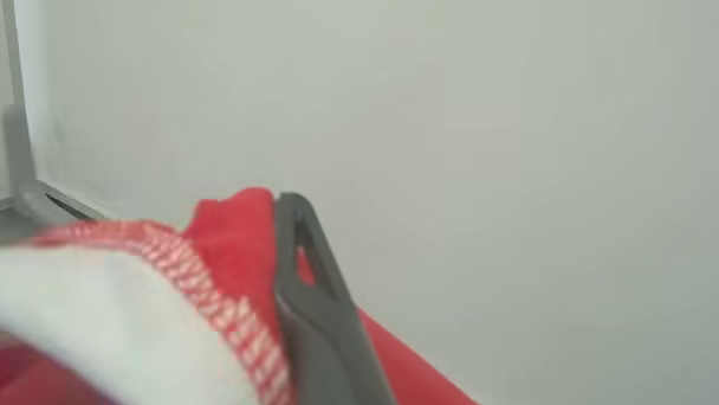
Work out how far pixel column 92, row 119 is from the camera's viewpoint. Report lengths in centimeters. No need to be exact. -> Estimated at 92 centimeters.
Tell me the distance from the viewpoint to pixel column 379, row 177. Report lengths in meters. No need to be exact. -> The depth is 0.68 meters.
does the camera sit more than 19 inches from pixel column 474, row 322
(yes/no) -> Yes.
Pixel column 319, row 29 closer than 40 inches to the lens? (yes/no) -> Yes.
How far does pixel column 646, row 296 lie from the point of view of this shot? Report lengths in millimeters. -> It's about 576 millimeters away.
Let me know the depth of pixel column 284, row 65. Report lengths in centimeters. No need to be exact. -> Depth: 70 centimeters.
